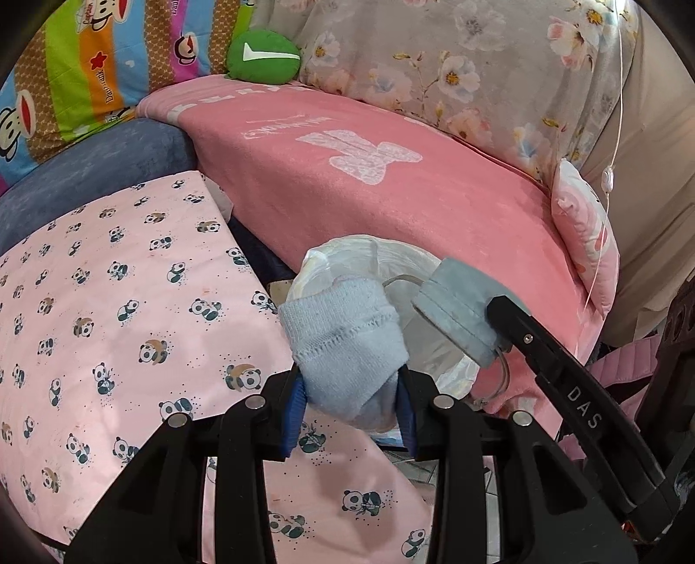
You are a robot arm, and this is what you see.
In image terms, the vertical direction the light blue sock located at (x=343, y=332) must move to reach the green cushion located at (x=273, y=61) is up.
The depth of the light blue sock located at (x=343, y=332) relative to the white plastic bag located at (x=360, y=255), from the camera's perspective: closer.
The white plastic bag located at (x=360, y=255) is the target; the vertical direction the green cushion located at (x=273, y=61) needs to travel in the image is down.
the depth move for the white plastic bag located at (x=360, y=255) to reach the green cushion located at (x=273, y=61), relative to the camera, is farther
